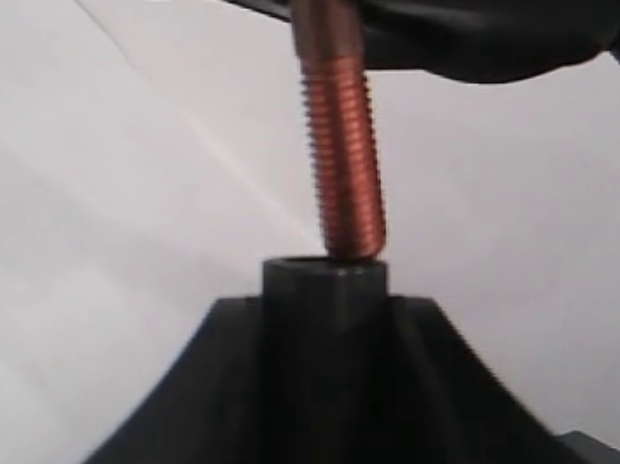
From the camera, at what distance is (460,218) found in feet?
2.387

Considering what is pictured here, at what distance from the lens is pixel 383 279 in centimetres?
11.1

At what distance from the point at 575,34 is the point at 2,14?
1.937ft

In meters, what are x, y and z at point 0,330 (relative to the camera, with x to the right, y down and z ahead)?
(-0.161, 0.050, 0.462)

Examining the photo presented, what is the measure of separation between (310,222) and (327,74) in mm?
660

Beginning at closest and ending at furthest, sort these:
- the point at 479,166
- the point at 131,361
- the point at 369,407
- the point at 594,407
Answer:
the point at 369,407, the point at 131,361, the point at 479,166, the point at 594,407

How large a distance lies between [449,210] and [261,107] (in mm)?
183

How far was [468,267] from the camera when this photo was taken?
0.745 meters

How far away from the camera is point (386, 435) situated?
11.2 centimetres

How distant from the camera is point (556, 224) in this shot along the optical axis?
27.93 inches

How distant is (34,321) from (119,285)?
0.255 feet

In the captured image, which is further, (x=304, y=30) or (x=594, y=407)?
(x=594, y=407)

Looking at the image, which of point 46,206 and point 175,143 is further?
point 175,143

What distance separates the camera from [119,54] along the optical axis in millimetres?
729

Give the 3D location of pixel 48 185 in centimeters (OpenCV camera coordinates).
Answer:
(-16.9, -3.0, 55.8)

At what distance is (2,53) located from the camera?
0.610 metres

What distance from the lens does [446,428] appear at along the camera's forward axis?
3.34 inches

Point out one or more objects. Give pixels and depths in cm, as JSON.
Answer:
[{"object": "sleeve", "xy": [325, 410], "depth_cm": 10.8}]
